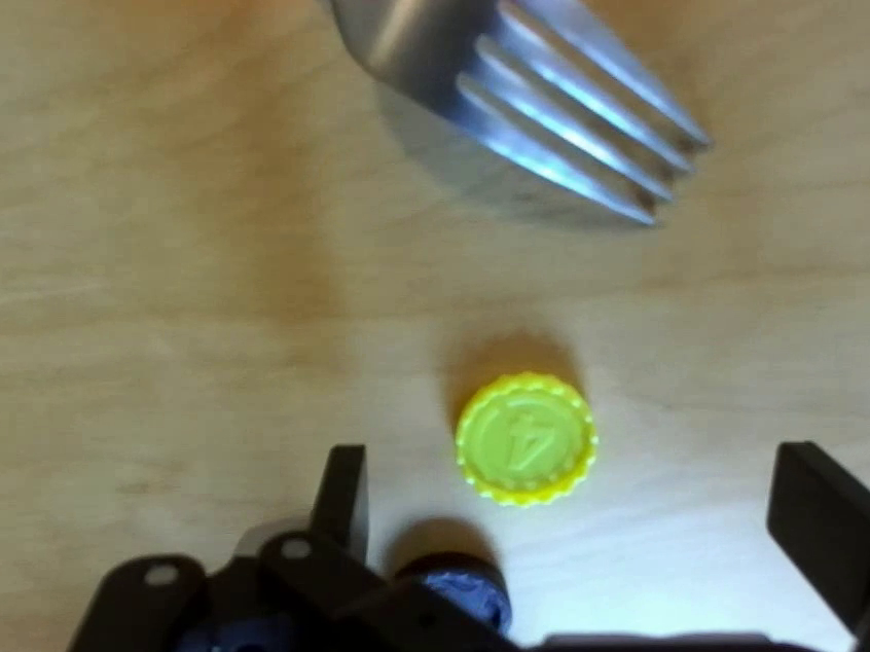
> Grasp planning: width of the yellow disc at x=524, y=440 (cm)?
3.2
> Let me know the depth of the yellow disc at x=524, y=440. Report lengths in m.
0.168
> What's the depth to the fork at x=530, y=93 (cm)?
13.0
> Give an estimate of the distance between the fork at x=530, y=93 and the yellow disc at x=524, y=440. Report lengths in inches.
2.9
